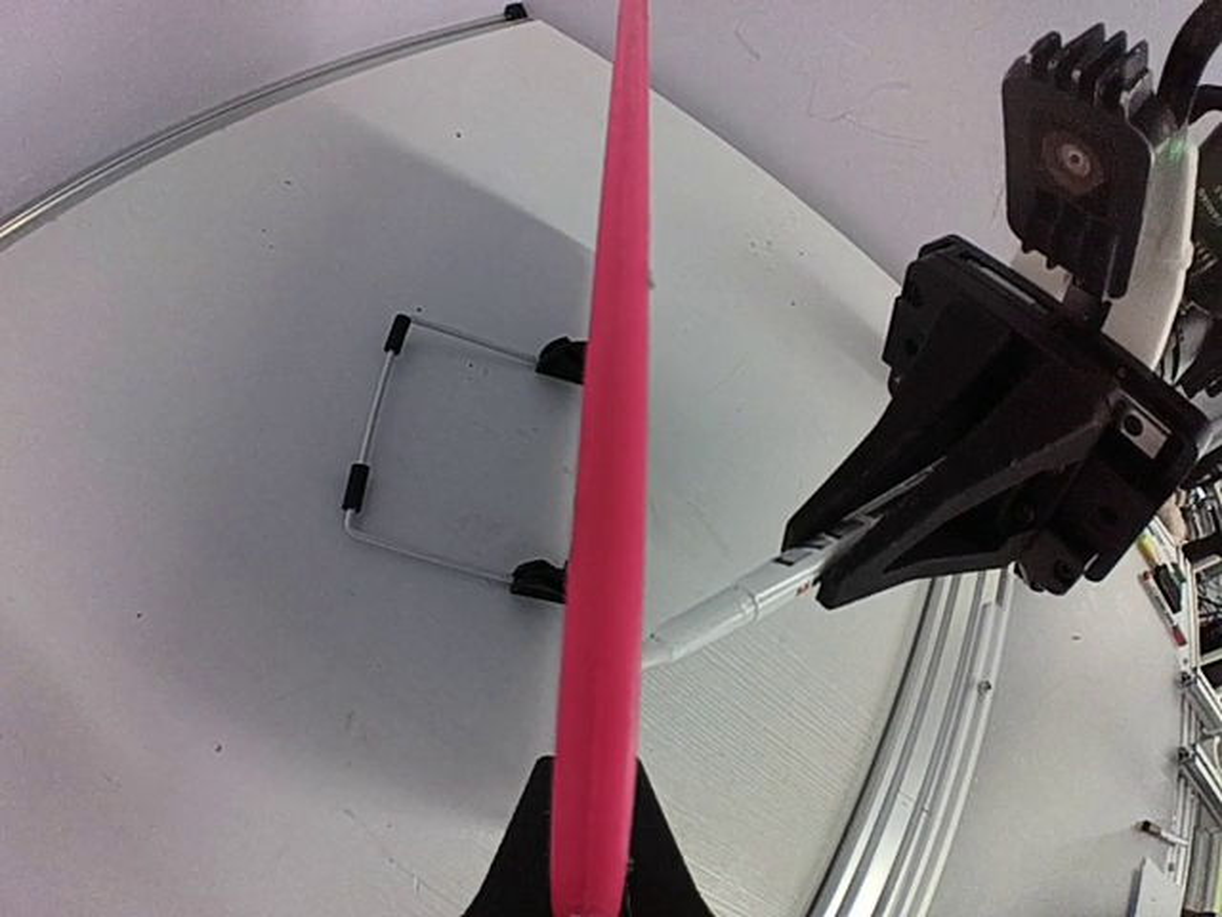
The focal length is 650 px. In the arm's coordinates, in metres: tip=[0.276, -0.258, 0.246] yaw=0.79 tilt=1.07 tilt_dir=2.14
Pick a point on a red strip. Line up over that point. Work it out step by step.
Red strip: at (604, 619)
Spot straight below the gripper: (419, 802)
Error right in the image ≈ -0.021 m (measured parallel to the ground, though from here the point appears right of the landing spot)
Error up in the image ≈ 0.007 m
Image right, in the arm's axes = (cos(yaw), sin(yaw)) = (cos(0.79), sin(0.79)) = (0.704, 0.710)
Image up, in the arm's axes = (-sin(yaw), cos(yaw)) = (-0.710, 0.704)
Move = error right × image right + error up × image up = -0.021 × (0.704, 0.710) + 0.007 × (-0.710, 0.704) = (-0.020, -0.010) m
Goal = tip + move = (0.276, -0.258) + (-0.020, -0.010) = (0.256, -0.268) m
Length of the move = √((-0.020)² + (-0.010)²) = 0.022 m
Already lined up (within 0.02 m)? 0.022 ≥ 0.02, so no
